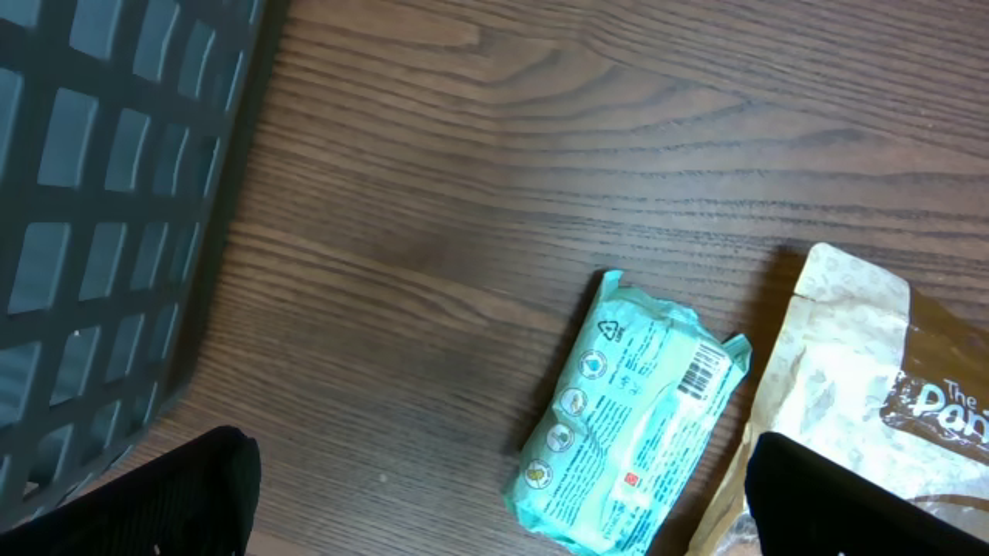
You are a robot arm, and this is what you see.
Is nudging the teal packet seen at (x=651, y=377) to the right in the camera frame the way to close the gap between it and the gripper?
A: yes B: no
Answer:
B: no
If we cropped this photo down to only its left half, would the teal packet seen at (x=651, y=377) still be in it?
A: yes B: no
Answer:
B: no
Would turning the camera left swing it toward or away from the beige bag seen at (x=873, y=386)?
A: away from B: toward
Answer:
A: away from
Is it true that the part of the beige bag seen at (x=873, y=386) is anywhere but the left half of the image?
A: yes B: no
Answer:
A: yes
